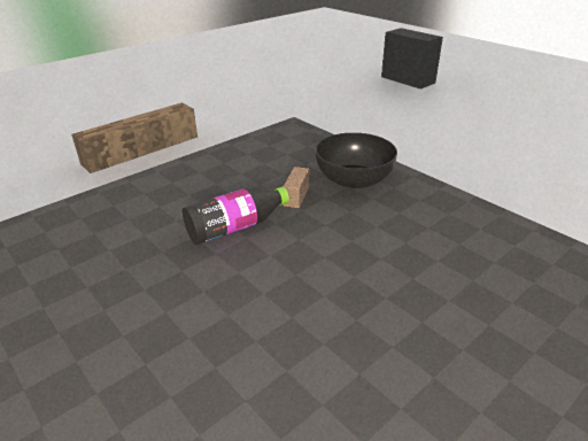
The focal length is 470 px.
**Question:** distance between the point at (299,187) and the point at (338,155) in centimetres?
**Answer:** 17.4cm

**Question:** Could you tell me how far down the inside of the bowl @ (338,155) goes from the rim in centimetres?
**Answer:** 5.6cm

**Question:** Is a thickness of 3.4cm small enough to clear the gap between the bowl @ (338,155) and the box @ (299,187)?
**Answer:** no

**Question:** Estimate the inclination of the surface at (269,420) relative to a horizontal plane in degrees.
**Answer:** 0 degrees

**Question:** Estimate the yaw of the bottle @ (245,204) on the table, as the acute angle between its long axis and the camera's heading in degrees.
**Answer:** 59 degrees

